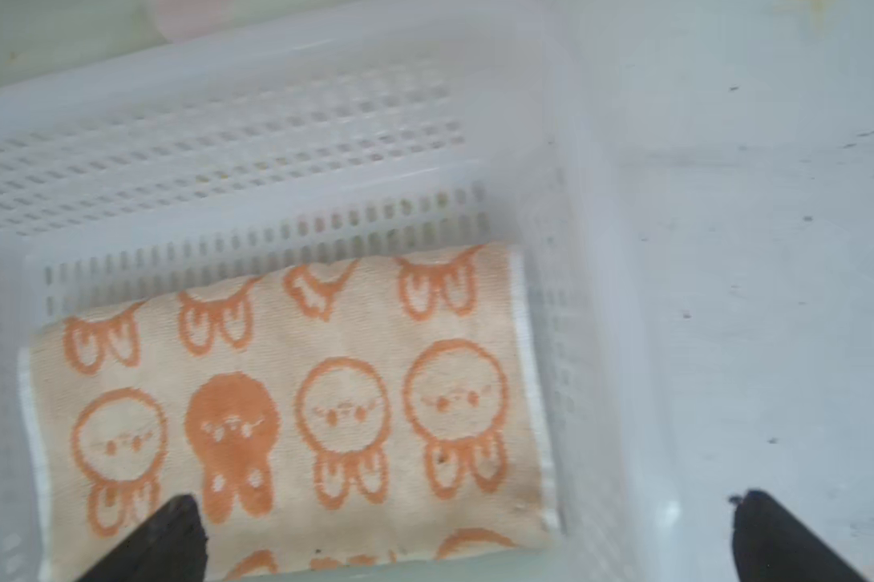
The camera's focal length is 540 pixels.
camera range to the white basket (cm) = 24.7
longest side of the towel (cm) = 26.4
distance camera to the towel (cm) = 26.1
